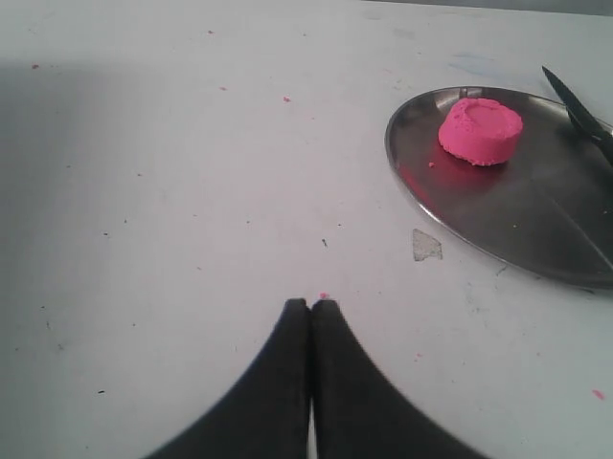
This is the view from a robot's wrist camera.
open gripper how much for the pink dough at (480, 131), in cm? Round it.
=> 6
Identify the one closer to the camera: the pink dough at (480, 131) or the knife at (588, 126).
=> pink dough
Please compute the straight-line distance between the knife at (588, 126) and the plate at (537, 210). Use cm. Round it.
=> 16
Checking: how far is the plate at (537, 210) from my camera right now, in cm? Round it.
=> 38
